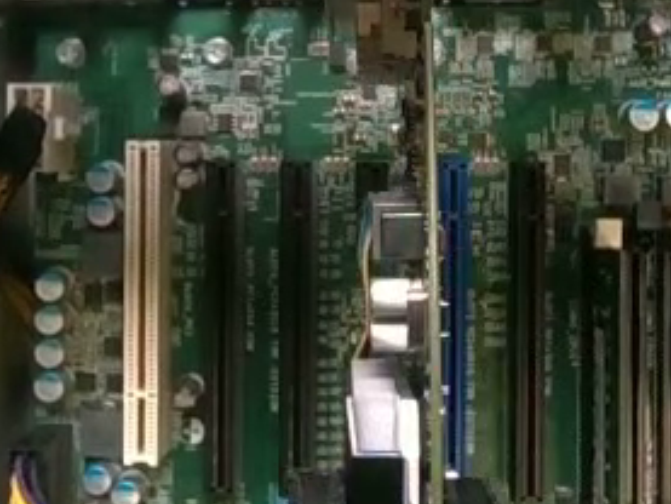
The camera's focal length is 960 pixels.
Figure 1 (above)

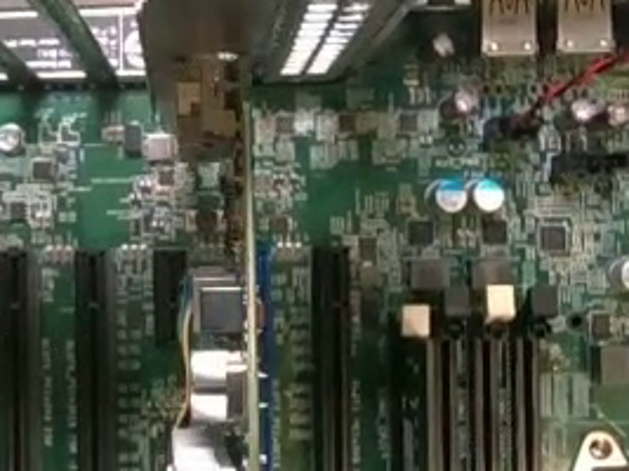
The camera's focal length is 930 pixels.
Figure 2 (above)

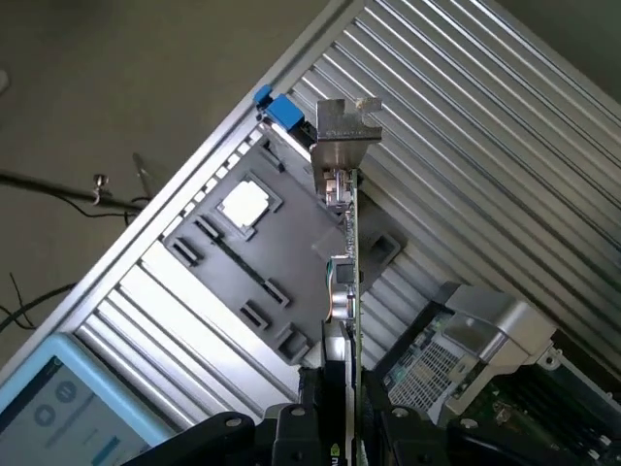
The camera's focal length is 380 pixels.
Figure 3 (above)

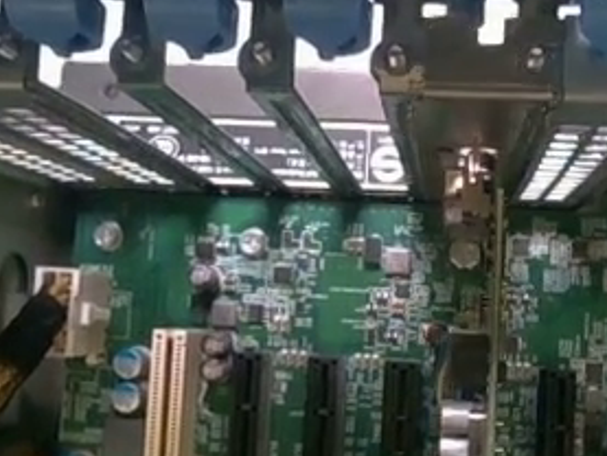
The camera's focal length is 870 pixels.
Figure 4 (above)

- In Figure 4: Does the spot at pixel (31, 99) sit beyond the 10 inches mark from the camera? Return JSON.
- {"estimate": false}
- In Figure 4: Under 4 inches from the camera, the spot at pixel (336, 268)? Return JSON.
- {"estimate": false}
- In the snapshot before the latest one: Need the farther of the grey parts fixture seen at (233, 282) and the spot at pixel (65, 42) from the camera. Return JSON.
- {"estimate": "spot at pixel (65, 42)"}
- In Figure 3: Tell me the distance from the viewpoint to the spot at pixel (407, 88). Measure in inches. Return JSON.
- {"estimate_in": 18.7}
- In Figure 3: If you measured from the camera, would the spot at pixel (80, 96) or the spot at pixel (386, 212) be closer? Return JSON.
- {"estimate": "spot at pixel (386, 212)"}
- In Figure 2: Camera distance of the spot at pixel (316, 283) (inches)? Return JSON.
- {"estimate_in": 9.6}
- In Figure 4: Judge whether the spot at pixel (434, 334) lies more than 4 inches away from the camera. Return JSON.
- {"estimate": true}
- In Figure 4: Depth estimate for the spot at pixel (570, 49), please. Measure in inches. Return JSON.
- {"estimate_in": 4.9}
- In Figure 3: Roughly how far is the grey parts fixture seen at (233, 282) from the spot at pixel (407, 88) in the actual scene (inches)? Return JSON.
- {"estimate_in": 12.6}
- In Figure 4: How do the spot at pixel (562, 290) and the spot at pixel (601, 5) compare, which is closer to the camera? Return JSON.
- {"estimate": "spot at pixel (601, 5)"}
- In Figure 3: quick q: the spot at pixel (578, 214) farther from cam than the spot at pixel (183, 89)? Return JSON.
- {"estimate": false}
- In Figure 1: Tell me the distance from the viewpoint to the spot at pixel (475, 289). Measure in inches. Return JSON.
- {"estimate_in": 10.3}
